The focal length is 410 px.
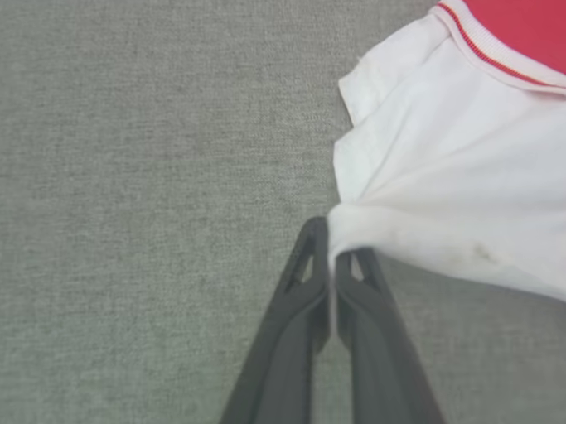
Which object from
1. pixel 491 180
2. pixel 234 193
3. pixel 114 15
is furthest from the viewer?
pixel 114 15

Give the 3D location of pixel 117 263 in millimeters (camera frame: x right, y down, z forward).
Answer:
(-58, 18, 157)

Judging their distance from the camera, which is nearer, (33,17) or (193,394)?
(193,394)

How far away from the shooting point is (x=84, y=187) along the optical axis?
0.167 meters

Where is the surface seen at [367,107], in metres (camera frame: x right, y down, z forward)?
(0.035, -0.044, 0.164)

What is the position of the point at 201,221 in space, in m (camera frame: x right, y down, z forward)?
(-0.030, 0.003, 0.158)

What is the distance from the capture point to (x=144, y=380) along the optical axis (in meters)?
0.146

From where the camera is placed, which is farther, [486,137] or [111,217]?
[111,217]

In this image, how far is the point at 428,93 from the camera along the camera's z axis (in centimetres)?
15.4

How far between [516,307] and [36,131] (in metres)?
0.201

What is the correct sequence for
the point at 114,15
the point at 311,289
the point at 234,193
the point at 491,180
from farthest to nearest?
the point at 114,15 > the point at 234,193 > the point at 491,180 > the point at 311,289

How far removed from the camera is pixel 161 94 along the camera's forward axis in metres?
0.178

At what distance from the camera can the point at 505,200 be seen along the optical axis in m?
0.135

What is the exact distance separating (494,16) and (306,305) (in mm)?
173

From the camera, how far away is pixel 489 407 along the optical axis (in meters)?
0.134

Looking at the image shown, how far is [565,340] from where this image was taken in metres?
0.136

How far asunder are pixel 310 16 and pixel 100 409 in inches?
7.04

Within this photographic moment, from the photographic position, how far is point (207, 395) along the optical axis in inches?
5.65

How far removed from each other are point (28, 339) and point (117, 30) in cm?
13.3

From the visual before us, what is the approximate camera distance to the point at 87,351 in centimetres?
15.0

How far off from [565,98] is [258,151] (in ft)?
0.407

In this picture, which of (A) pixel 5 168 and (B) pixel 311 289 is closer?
(B) pixel 311 289

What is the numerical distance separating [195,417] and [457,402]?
8.9cm
